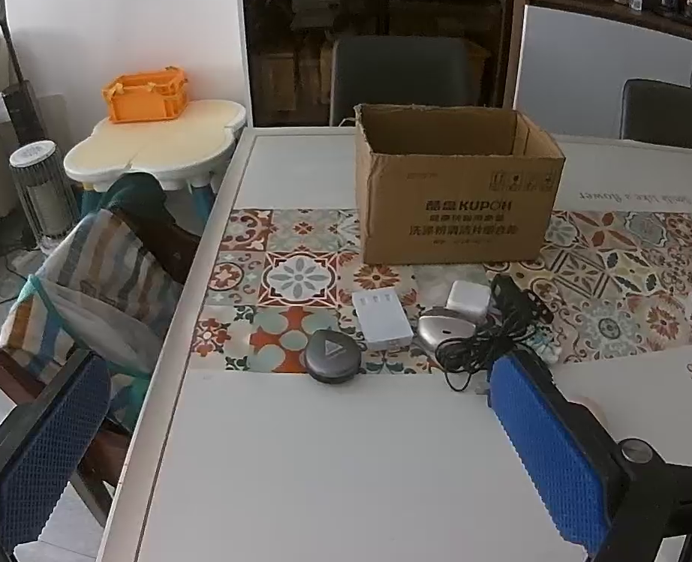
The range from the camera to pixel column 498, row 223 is 51.8 centimeters.
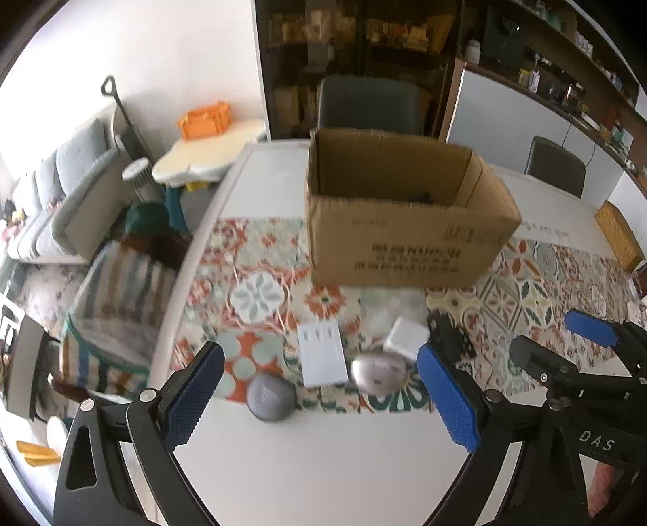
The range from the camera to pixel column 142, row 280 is 35.0 centimeters.
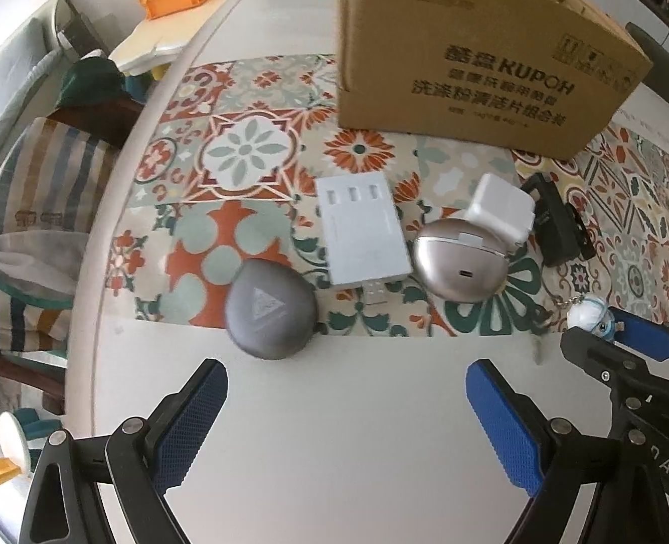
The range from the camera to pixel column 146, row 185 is 22.0 centimeters.
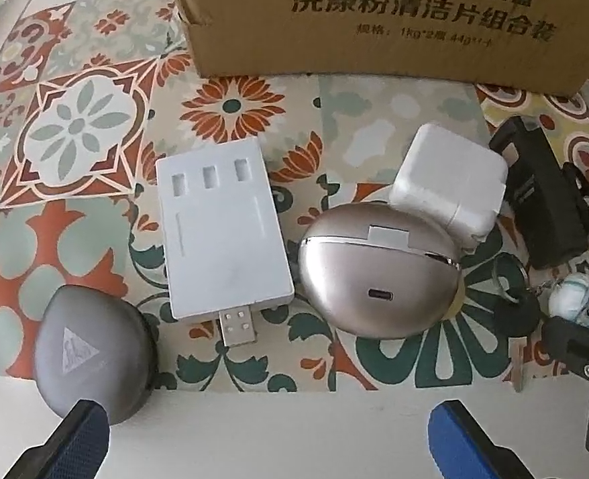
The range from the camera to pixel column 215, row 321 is 16.6 centimeters.
